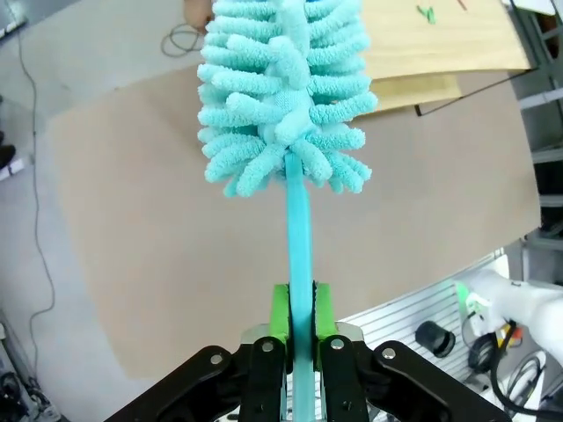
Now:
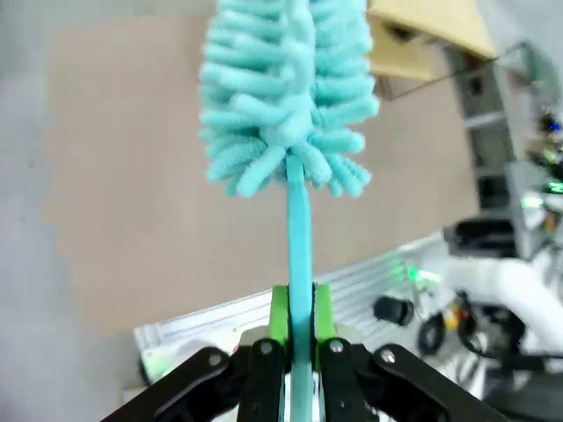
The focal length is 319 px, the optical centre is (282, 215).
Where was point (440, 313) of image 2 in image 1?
[493, 334]
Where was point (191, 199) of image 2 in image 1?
[197, 266]
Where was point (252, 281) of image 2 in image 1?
hidden
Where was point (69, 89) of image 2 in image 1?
[77, 178]
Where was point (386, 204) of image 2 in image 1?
[416, 241]
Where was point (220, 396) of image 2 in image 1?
on the gripper
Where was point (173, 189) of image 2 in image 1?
[180, 259]
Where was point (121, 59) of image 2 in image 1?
[114, 140]
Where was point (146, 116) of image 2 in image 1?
[145, 194]
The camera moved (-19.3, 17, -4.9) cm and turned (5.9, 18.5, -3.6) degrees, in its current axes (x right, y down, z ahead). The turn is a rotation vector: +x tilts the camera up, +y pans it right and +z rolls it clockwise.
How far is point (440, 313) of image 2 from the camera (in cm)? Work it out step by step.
In image 1: (493, 334)
Lens distortion: too large to triangulate
Depth ≈ 104.7 cm
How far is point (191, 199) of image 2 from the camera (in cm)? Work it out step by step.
In image 1: (197, 266)
Lens distortion: small
Without the rotation = (197, 266) rotated by (-5.9, -18.5, 3.6) degrees = (63, 302)
Disparity in x = 63 - 191 = -128 px
Pixels from centre = 63 - 282 = -219 px
Depth = (focal length * move right - pixels from centre * move ahead) / disparity = (319 * (-19.3) - (-219) * (-4.9)) / (-128) = (-6156.7 - 1073.1) / (-128) = -7229.8 / (-128) = 56.5 cm
